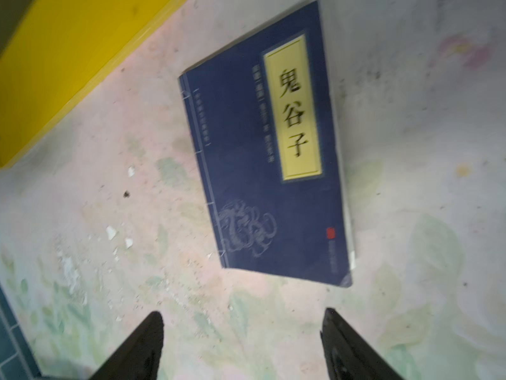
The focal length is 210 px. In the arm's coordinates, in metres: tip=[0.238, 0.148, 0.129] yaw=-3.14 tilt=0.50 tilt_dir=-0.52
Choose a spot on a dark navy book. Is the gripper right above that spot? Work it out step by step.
Dark navy book: at (256, 91)
Spot straight below the gripper: (288, 232)
Gap right in the image ~ -0.033 m
Gap up in the image ~ 0.110 m
Image right, in the arm's axes = (cos(yaw), sin(yaw)) = (cos(-3.14), sin(-3.14)) = (-1.000, -0.002)
Image up, in the arm's axes = (-sin(yaw), cos(yaw)) = (0.002, -1.000)
Move = gap right * image right + gap up * image up = -0.033 * (-1.000, -0.002) + 0.110 * (0.002, -1.000) = (0.033, -0.110) m
New position = tip + move = (0.238, 0.148) + (0.033, -0.110) = (0.271, 0.038) m
Length of the move = sqrt(0.033**2 + (-0.110)**2) = 0.115 m
Lined up (within 0.02 m)? 0.115 >= 0.02, so no
